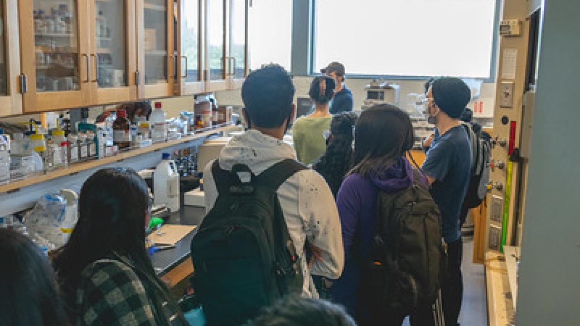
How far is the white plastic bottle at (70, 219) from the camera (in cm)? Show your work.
Endpoints: (62, 189), (64, 243)
Real size ~ 22.4 cm
Size in pixels = sqrt((64 - 62)**2 + (243 - 189)**2) = 54 px
Focal length ~ 550 px
Distance from the camera = focal length * real size / size in pixels = 550 * 22.4 / 54 = 228.1 cm
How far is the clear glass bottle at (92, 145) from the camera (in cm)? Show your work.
Endpoints: (91, 131), (94, 158)
Real size ~ 11.8 cm
Size in pixels = sqrt((94 - 91)**2 + (158 - 131)**2) = 27 px
Distance from the camera = focal length * real size / size in pixels = 550 * 11.8 / 27 = 240.4 cm
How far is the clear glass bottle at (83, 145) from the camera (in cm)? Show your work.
Endpoints: (81, 132), (81, 160)
Real size ~ 11.5 cm
Size in pixels = 160 - 132 = 28 px
Distance from the camera = focal length * real size / size in pixels = 550 * 11.5 / 28 = 225.9 cm
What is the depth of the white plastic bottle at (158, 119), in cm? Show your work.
Endpoints: (156, 101), (159, 142)
Real size ~ 21.7 cm
Size in pixels = sqrt((159 - 156)**2 + (142 - 101)**2) = 41 px
Distance from the camera = focal length * real size / size in pixels = 550 * 21.7 / 41 = 291.1 cm
